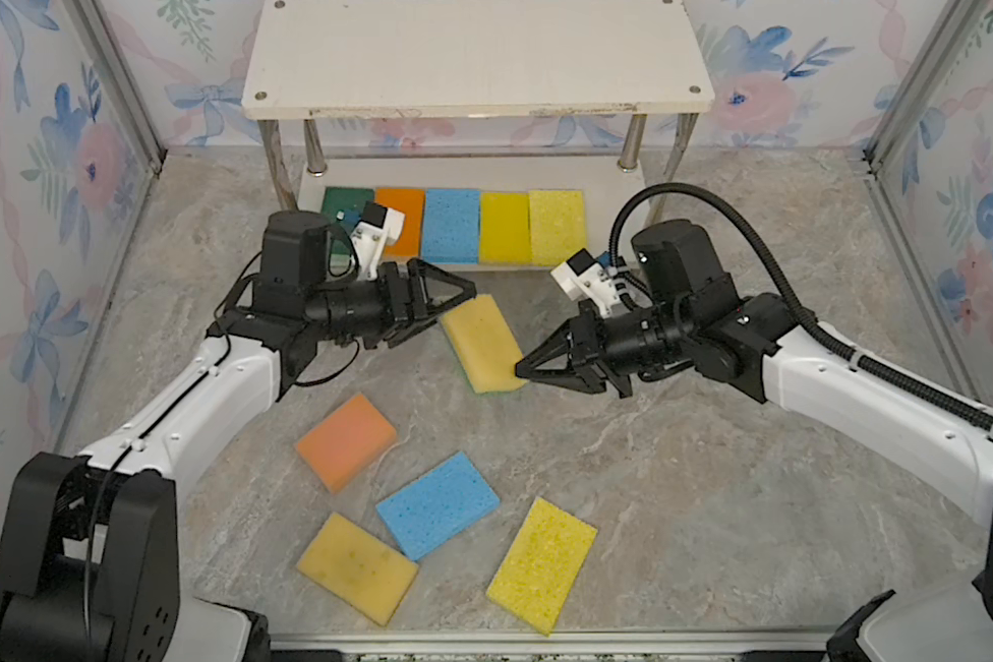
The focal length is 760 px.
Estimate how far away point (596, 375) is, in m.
0.705
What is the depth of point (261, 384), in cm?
61.1
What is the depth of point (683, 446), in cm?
92.1
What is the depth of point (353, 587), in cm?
80.6
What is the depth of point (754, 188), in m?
1.194
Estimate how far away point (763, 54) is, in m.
1.129
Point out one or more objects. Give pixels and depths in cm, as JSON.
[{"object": "peach pink sponge", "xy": [344, 444], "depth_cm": 90.9}, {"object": "yellow sponge", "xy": [537, 578], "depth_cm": 81.4}, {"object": "yellow orange sponge", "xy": [363, 572], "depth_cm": 81.3}]
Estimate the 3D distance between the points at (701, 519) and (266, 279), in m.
0.563
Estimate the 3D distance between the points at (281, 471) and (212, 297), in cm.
28.3
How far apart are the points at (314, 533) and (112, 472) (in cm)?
43.3
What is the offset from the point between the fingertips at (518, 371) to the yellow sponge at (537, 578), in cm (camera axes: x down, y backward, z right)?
23.0, -4.4, 2.3
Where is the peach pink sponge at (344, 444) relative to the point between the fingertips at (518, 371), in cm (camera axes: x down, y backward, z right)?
11.3, -13.9, -20.0
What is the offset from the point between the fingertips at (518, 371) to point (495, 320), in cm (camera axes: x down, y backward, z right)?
-4.7, -3.6, -2.2
